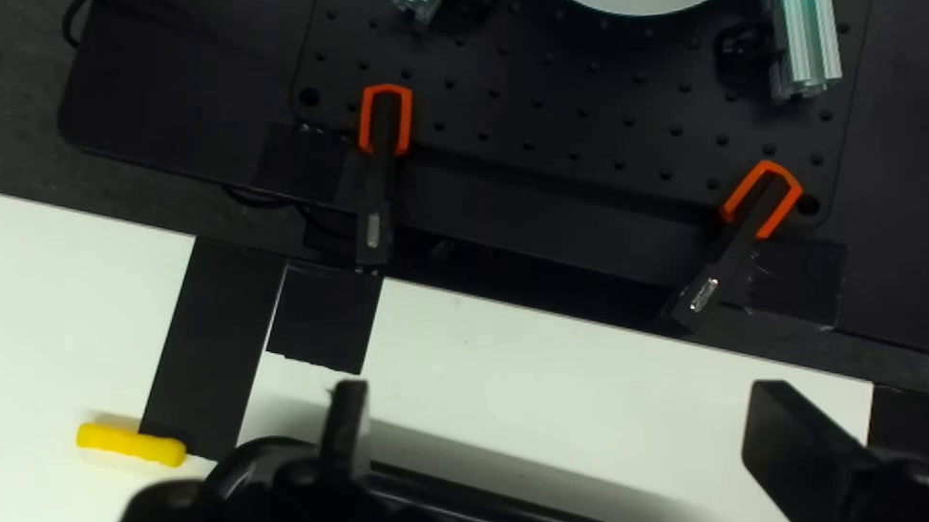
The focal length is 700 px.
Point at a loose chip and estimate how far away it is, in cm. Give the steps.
Pixel: (130, 445)
Edge pixels: (78, 433), (185, 455)
Apparent size = sqrt((185 - 78)**2 + (455 - 433)**2) = 109 px
Real size ~ 5.6 cm
Depth = focal length * real size / apparent size = 700 * 5.6 / 109 = 36.0 cm
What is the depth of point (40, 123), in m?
1.31
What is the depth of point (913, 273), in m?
0.38
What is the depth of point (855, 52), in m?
0.38
